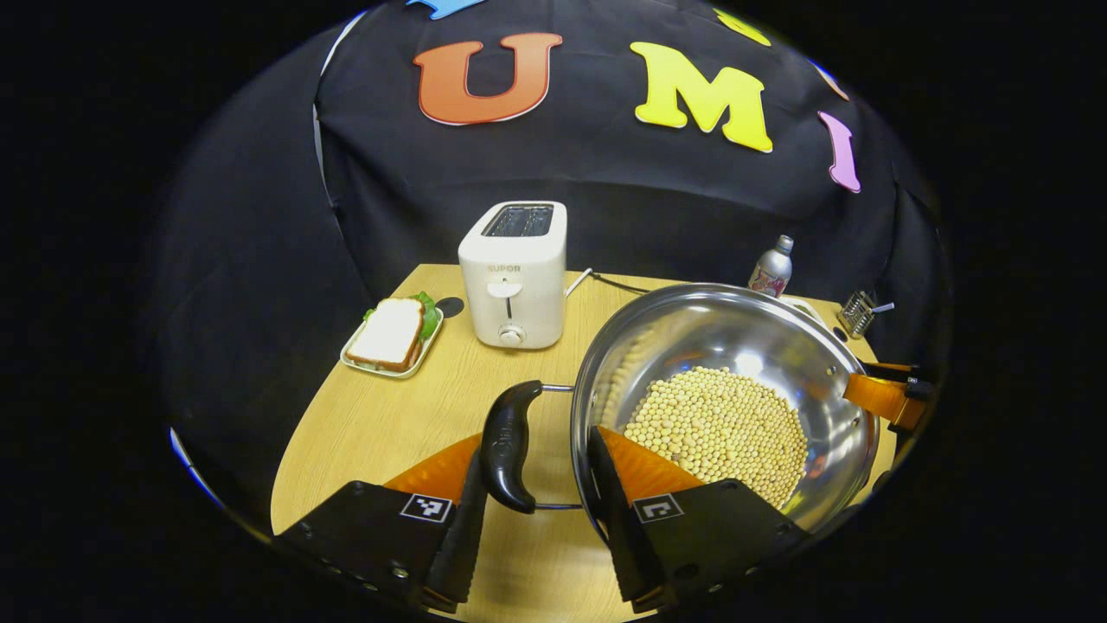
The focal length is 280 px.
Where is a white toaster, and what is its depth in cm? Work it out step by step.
Position in the image: (513, 272)
Endpoints: (463, 275), (565, 275)
Size in the image = 565 − 463 = 102 px
Real size ≈ 11.1 cm
Distance from the camera = focal length × real size / size in the image = 280 × 11.1 / 102 = 30.5 cm
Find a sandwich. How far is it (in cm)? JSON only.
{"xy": [391, 336], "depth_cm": 32.1}
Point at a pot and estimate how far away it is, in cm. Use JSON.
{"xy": [722, 407], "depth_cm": 20.9}
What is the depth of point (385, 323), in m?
0.336
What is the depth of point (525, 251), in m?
0.275
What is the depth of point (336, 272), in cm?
50.4
